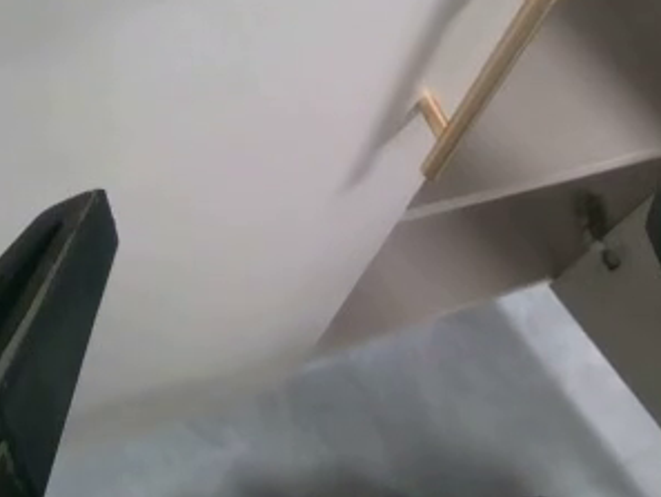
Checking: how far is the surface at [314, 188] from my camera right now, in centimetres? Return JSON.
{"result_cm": 43.9}
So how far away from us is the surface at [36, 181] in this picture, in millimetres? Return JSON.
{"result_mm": 314}
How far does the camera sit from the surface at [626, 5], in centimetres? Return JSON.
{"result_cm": 72.4}
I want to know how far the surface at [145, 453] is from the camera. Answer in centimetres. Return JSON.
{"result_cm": 79.5}
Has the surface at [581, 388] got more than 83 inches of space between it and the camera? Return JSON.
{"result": false}
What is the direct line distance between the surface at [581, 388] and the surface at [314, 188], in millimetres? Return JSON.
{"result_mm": 702}
